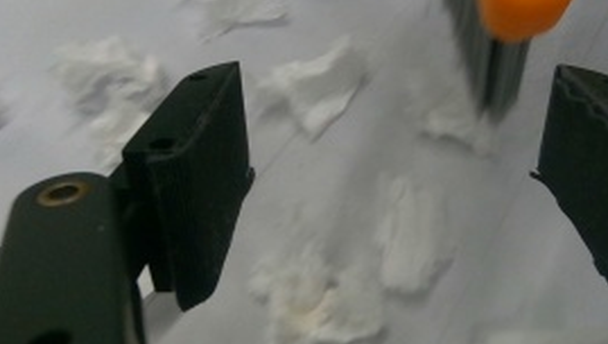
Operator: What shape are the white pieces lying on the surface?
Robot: Irregular and crumpled
Operator: Distance of the scraps seen at (x=317, y=87) from the lens? Use a full sentence.
Robot: The scraps seen at (x=317, y=87) sit 21.6 cm from the camera.
Operator: From where the camera stands, is the surface at (x=597, y=127) or the surface at (x=75, y=91) closer? Use a full sentence.
Robot: In the comparison between the surface at (x=597, y=127) and the surface at (x=75, y=91), the closer to the camera is the surface at (x=597, y=127).
Operator: The surface at (x=105, y=132) — depth? Use a full sentence.
Robot: The surface at (x=105, y=132) sits 22.0 cm from the camera.
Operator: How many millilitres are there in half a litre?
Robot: 500 millilitres
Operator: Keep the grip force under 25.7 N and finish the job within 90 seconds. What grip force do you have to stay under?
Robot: 25.7 N
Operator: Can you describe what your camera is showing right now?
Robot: Several crumpled white pieces lie scattered on a pale surface between two dark gripper fingers, with a blurry grey object with an orange top at the upper right.
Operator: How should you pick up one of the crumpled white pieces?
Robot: Pinch it gently from both sides
